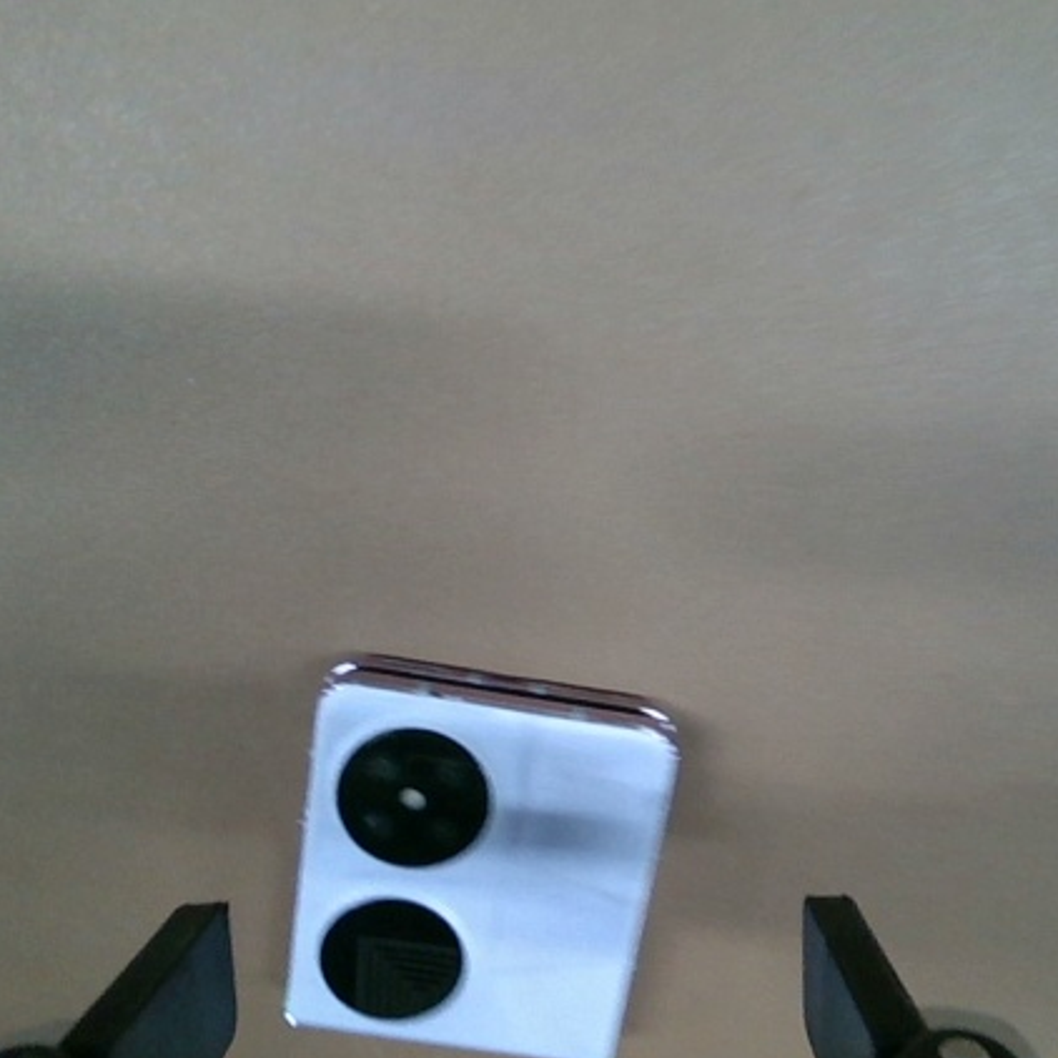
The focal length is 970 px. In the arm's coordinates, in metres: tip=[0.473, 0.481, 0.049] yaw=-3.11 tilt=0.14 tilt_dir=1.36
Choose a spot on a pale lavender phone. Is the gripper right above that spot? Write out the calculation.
Pale lavender phone: at (482, 888)
Going straight down, the gripper lands at: (534, 811)
Error right in the picture ≈ -0.011 m
Error up in the picture ≈ -0.018 m
Picture right, in the arm's axes = (cos(yaw), sin(yaw)) = (cos(-3.11), sin(-3.11)) = (-1.000, -0.032)
Picture up, in the arm's axes = (-sin(yaw), cos(yaw)) = (0.032, -1.000)
Move = error right * picture right + error up * picture up = -0.011 * (-1.000, -0.032) + (-0.018) * (0.032, -1.000) = (0.010, 0.018) m
Target = tip + move = (0.473, 0.481) + (0.010, 0.018) = (0.483, 0.499) m
Distance to move = sqrt(0.010^2 + 0.018^2) = 0.021 m
Lined up (within 0.02 m)? 0.021 >= 0.02, so no
